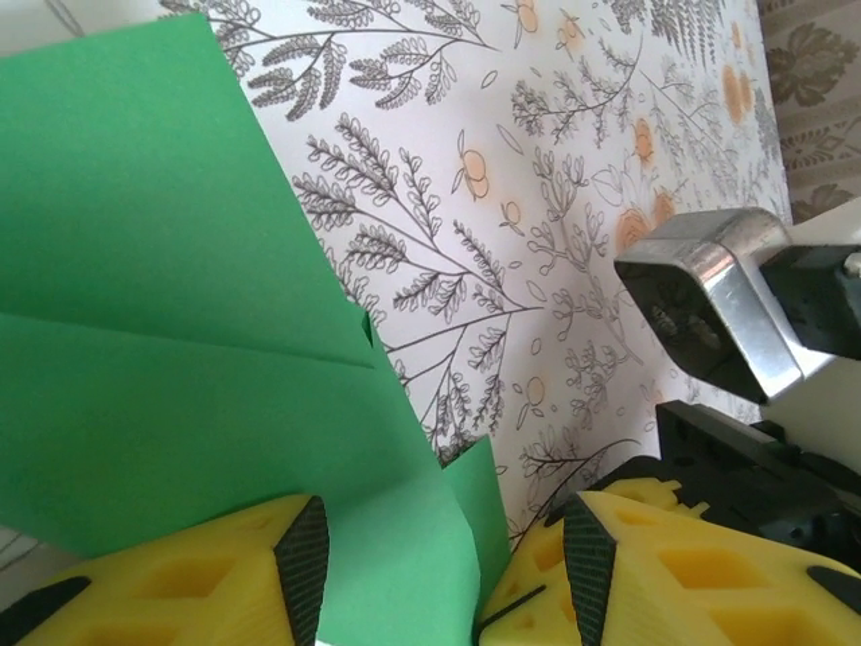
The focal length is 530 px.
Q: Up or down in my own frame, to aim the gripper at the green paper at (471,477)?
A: Down.
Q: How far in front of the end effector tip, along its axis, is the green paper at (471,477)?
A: About 3.6cm.
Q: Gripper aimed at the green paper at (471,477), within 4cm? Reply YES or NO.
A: YES.
